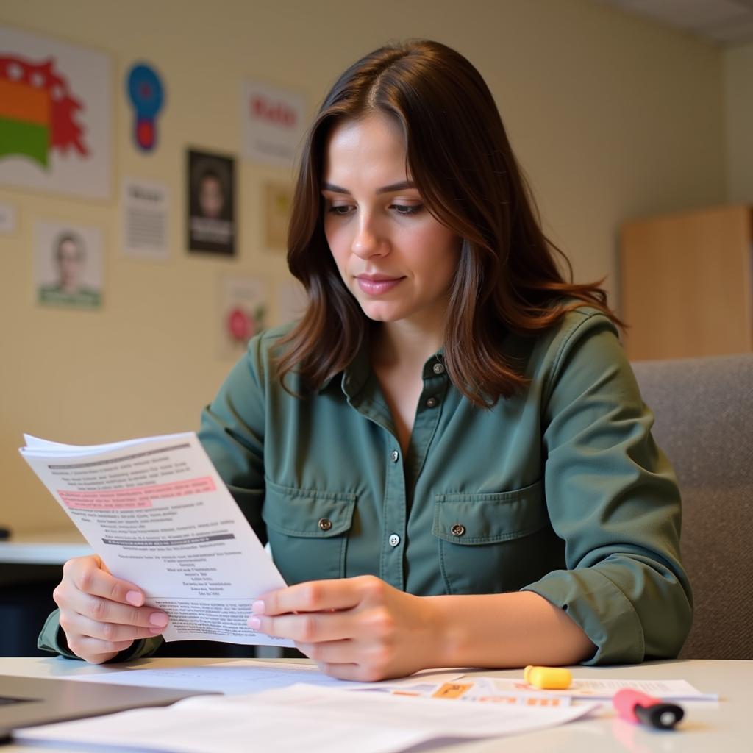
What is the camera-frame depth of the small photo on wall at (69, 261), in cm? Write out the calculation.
Edge pixels: (68, 225), (68, 308)
Real span parallel to the image plane ≈ 22.1 cm
Apparent span = 308 - 225 = 83 px
Focal length ≈ 1100 px
Distance from the camera = focal length * real span / apparent span = 1100 * 22.1 / 83 = 292.9 cm
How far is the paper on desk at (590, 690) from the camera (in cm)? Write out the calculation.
Edge pixels: (494, 686), (698, 689)
Real span parallel to the image plane ≈ 16.5 cm
Apparent span = sqrt((698 - 494)^2 + (689 - 686)^2) = 204 px
Distance from the camera = focal length * real span / apparent span = 1100 * 16.5 / 204 = 89.0 cm
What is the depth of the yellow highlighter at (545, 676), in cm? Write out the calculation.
Edge pixels: (523, 677), (572, 679)
Real span parallel to the image plane ≈ 4.0 cm
Apparent span = sqrt((572 - 523)^2 + (679 - 677)^2) = 49 px
Distance from the camera = focal length * real span / apparent span = 1100 * 4.0 / 49 = 89.8 cm
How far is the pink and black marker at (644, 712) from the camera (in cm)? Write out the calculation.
Edge pixels: (612, 699), (681, 722)
Real span parallel to the image plane ≈ 5.0 cm
Apparent span = sqrt((681 - 612)^2 + (722 - 699)^2) = 73 px
Distance from the camera = focal length * real span / apparent span = 1100 * 5.0 / 73 = 75.3 cm
